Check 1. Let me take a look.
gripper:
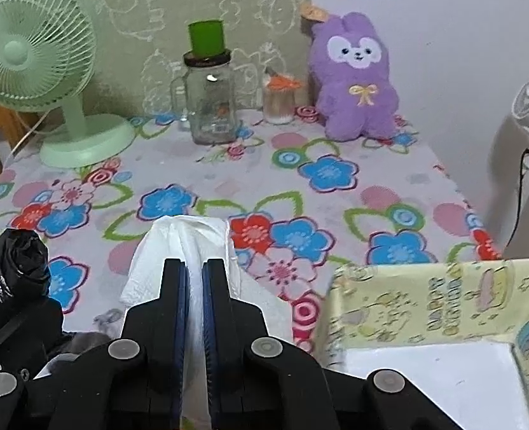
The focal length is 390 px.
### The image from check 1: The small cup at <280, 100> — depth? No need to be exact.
63 cm

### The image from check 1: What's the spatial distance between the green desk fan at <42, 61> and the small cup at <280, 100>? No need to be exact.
38 cm

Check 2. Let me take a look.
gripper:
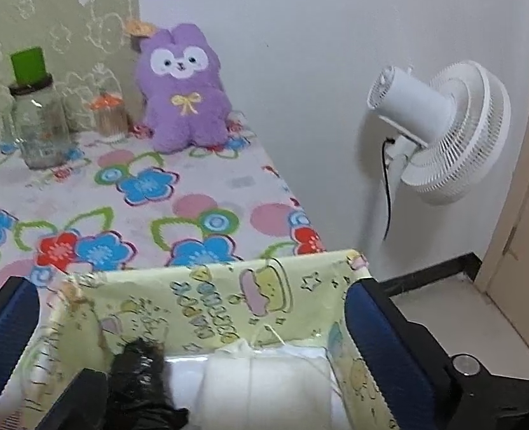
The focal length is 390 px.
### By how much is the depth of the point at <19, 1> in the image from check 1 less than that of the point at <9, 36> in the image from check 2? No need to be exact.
16 cm

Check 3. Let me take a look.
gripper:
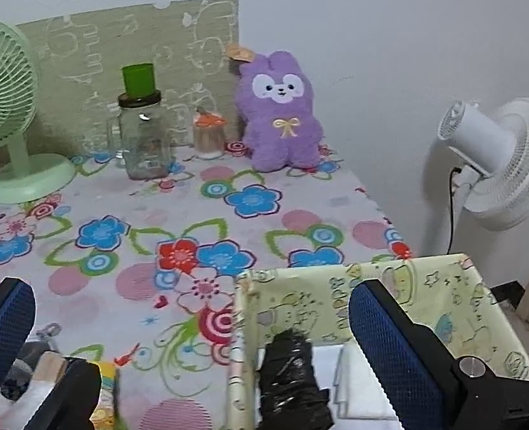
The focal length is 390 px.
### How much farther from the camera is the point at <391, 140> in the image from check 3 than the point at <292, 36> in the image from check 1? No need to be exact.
21 cm

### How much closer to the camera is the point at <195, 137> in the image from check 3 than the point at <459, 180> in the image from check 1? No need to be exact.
16 cm

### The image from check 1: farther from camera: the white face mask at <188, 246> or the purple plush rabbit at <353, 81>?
the purple plush rabbit

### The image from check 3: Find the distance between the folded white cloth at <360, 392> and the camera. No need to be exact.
28 cm

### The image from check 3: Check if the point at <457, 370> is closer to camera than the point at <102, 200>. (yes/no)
yes

